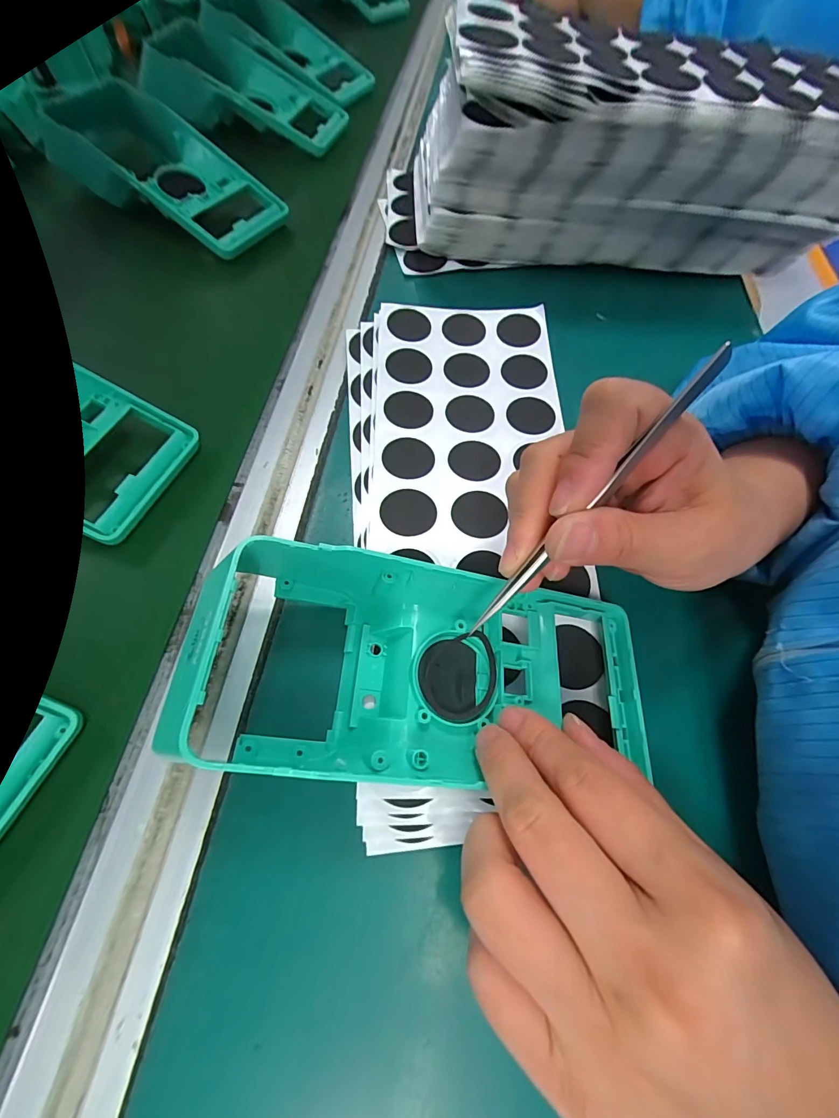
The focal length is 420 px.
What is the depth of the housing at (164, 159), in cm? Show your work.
Opposite edges: (54, 98), (257, 243)
Physical size ≈ 19.6 cm
Apparent size = sqrt((257 - 54)^2 + (243 - 98)^2) = 249 px
Distance = focal length * physical size / apparent size = 420 * 19.6 / 249 = 33.1 cm
